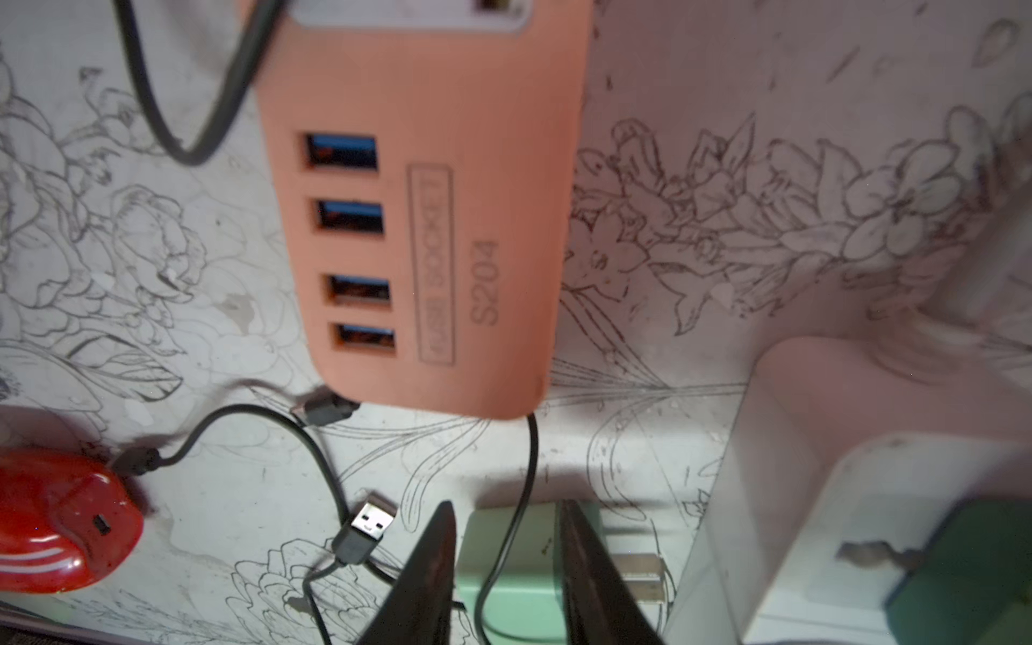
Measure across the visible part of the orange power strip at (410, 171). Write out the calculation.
True size ≈ 6.2 cm
Edges: (385, 403), (426, 30)
Size in pixels = √((426 − 385)² + (403 − 30)²) = 375 px
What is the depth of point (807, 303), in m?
0.087
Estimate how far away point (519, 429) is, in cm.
11.5
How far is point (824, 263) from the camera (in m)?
0.083
